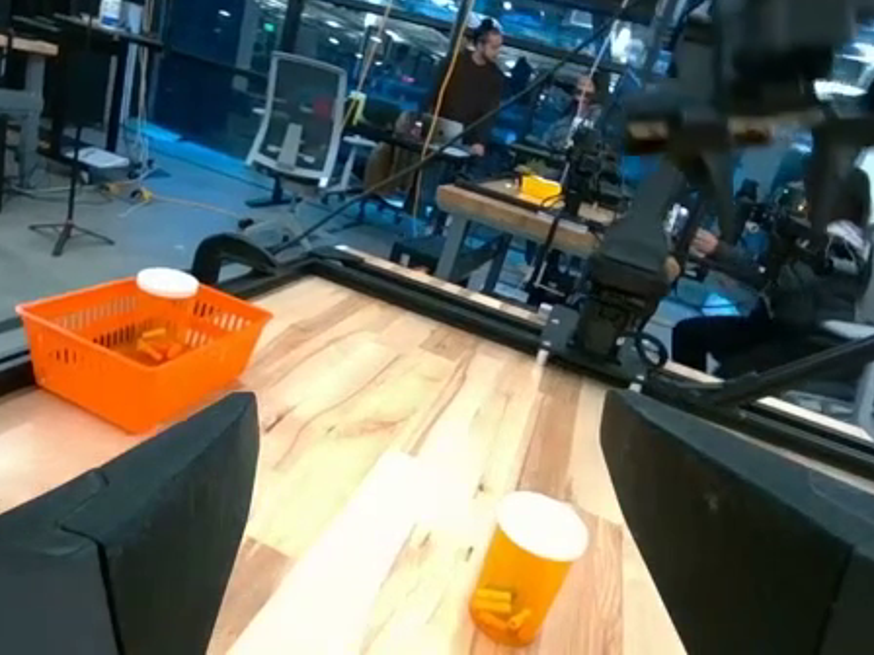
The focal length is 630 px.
Question: hey, quick one: which side does the white cap at (x=168, y=283) need to scoot toward to be centred horizontally in the picture?
(A) left
(B) right
Answer: (B)

Question: Left or right in the image: which way should the basket at (x=112, y=320) be moved to line up with the gripper?
(A) left
(B) right
Answer: (B)

